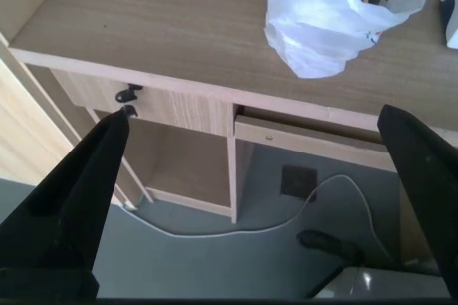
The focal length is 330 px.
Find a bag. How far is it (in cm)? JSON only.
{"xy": [322, 16], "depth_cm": 31.9}
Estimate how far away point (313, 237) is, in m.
0.940
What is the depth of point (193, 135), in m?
1.019
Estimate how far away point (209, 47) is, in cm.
42.3
